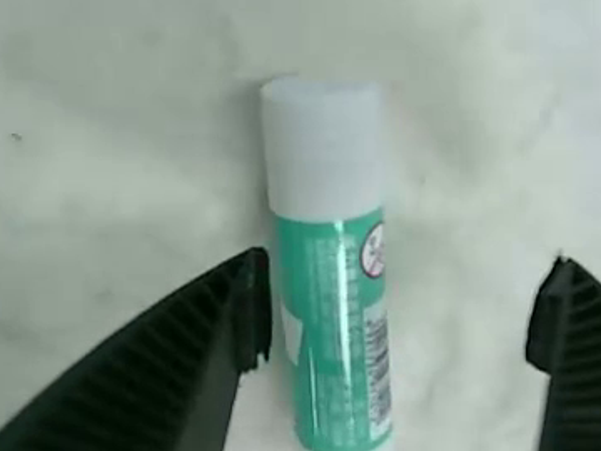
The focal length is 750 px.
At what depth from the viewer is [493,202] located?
0.473 feet

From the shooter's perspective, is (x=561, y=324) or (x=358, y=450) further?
(x=358, y=450)

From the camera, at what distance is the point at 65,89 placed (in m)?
0.141

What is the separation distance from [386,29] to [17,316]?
0.096m

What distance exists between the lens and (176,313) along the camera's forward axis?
11.8cm

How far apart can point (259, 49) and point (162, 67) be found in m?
0.018

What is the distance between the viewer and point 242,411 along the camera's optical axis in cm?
16.7

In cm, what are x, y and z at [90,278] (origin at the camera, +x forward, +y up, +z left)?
(15.6, -1.1, 4.3)

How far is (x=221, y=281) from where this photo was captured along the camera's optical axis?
5.05 inches

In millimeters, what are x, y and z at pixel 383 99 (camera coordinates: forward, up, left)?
(138, 23, -15)

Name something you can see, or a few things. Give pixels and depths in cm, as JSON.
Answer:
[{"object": "glue stick", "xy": [334, 294], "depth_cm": 13.7}]

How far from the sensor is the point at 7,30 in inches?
5.42

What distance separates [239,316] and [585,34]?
7.9 cm

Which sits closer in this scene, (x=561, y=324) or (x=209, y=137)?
(x=561, y=324)

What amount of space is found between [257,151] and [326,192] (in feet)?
0.067

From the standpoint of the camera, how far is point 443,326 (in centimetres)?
15.6

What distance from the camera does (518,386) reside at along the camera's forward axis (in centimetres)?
16.1
